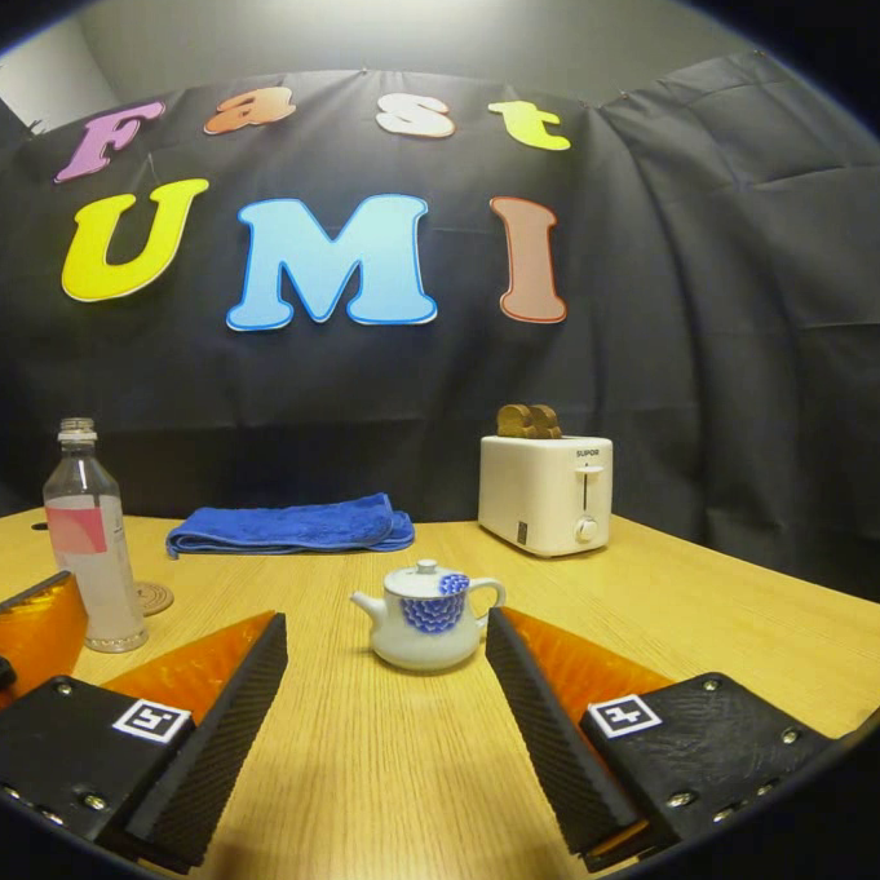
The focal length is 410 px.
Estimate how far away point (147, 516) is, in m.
0.661
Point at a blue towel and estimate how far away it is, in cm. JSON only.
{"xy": [349, 525], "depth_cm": 57.1}
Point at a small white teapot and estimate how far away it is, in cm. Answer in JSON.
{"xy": [424, 635], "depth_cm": 24.6}
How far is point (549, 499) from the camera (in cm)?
46.2
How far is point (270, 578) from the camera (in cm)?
43.5
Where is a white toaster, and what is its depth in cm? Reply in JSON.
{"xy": [544, 477], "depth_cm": 46.6}
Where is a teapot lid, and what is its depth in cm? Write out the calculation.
Pixel: (418, 580)
Edge pixels: (385, 578), (468, 578)
Size in pixels = 468 - 385 = 83 px
True size ~ 5.7 cm
Distance = focal length * true size / size in pixels = 410 * 5.7 / 83 = 28.2 cm
